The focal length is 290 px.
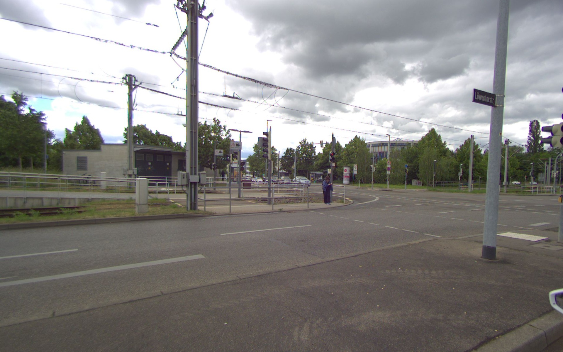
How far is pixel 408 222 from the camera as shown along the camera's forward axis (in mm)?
9635

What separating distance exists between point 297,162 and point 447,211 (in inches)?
2585

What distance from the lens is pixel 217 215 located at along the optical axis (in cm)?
1013

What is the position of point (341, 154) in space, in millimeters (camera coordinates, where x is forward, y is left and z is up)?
(76608, -15258, 6086)

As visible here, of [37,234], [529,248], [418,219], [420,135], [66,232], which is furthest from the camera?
[420,135]

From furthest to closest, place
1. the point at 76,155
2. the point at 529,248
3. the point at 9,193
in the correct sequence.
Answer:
the point at 76,155 > the point at 9,193 > the point at 529,248

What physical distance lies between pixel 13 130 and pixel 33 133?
4.06m

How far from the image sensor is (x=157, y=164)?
29794 mm

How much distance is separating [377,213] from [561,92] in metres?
6.38

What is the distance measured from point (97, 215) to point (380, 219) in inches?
357

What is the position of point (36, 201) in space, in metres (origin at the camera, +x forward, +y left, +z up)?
(13.05, 11.19, -1.03)

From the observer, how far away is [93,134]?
4090 centimetres

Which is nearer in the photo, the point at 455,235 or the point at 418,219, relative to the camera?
the point at 455,235

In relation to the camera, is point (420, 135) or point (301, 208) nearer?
point (301, 208)

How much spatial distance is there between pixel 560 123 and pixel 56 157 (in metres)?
41.3

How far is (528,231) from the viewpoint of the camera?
26.2 feet

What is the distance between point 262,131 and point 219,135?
1819cm

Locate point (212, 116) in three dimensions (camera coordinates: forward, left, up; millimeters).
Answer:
(33176, 8209, 6775)

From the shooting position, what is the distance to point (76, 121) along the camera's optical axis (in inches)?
1618

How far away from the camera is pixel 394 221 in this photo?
31.3ft

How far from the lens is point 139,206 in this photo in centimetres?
1013

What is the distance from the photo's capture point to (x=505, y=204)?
17017 mm

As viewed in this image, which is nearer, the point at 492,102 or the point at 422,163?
the point at 492,102
